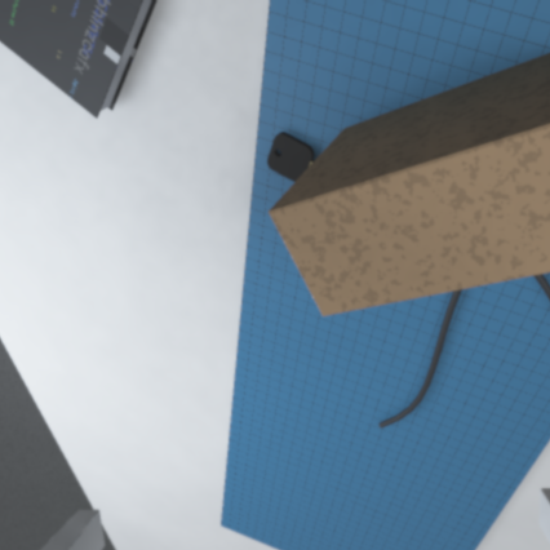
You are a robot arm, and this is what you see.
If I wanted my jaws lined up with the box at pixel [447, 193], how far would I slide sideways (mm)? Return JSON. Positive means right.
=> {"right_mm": 39}
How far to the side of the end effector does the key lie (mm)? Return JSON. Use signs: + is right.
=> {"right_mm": -22}
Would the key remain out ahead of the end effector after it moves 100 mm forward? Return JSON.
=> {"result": true}
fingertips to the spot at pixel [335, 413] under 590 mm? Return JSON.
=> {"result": true}
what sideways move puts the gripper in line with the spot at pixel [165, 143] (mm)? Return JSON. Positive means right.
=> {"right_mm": -93}
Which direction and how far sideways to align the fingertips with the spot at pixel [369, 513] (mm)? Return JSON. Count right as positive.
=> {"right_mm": 26}
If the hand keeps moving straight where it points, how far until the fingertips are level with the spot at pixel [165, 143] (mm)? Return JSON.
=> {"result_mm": 204}
